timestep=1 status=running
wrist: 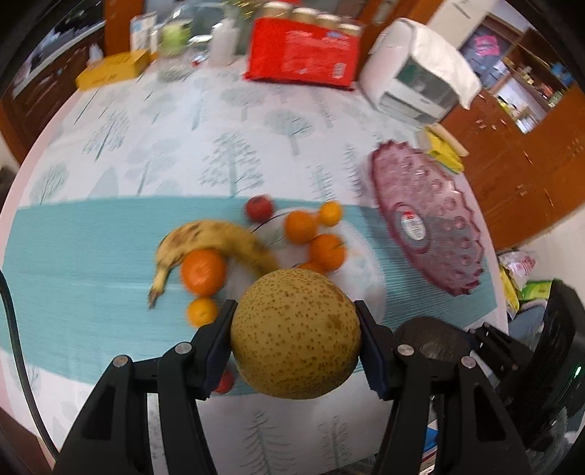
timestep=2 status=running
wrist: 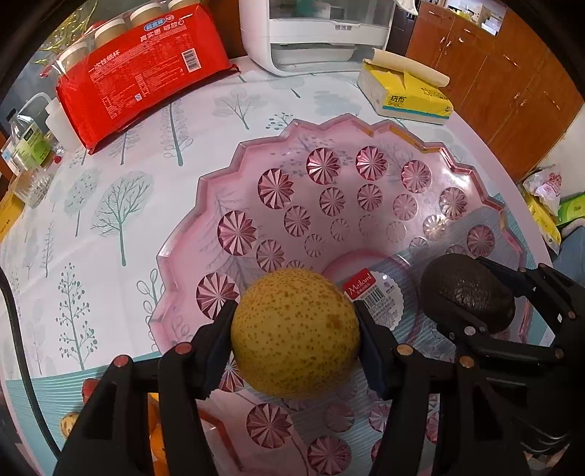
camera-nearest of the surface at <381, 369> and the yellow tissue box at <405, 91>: The surface at <381, 369>
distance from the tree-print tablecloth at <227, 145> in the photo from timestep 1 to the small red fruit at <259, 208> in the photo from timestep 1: 13 cm
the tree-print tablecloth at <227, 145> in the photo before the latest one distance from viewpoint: 31 cm
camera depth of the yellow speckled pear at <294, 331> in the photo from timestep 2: 8 cm
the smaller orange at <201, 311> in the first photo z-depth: 18 cm
